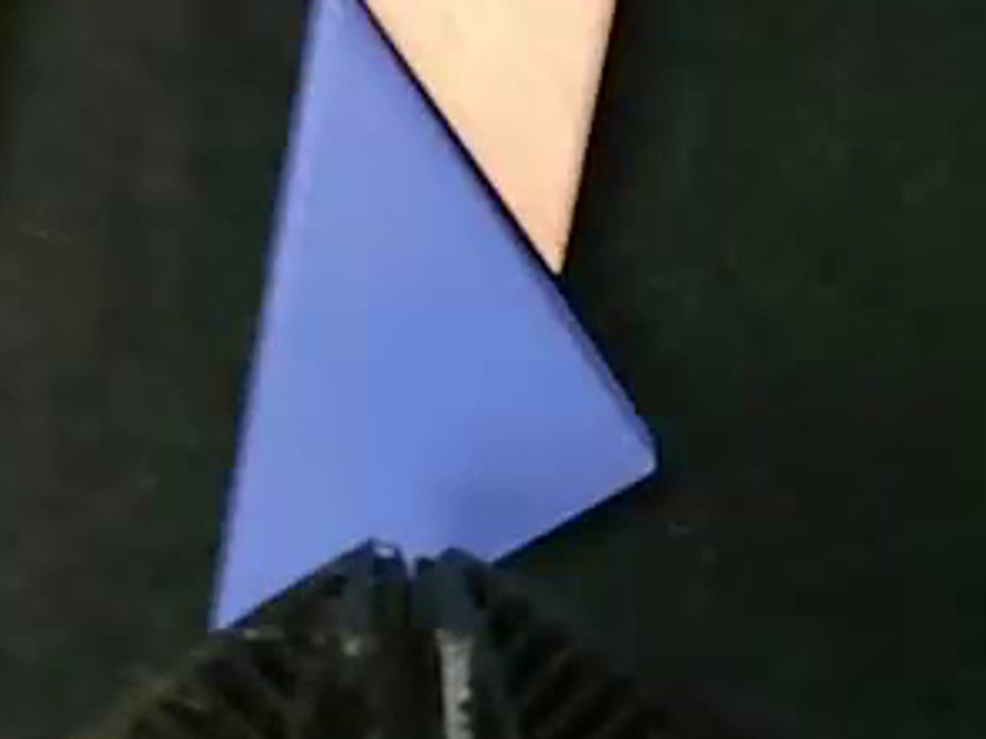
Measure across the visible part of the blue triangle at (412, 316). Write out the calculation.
True size ~ 2.8 cm
Opposite edges: (267, 293), (590, 346)
Size in the image = sqrt((590 - 267)**2 + (346 - 293)**2) = 327 px
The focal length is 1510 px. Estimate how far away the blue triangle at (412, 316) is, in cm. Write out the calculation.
Depth = focal length * true size / size in the image = 1510 * 2.8 / 327 = 12.9 cm
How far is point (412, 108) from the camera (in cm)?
12.3
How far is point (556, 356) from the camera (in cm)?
13.1
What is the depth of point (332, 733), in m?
0.111
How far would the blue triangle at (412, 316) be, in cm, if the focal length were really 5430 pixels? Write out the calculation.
Depth = focal length * true size / size in the image = 5430 * 2.8 / 327 = 46.5 cm
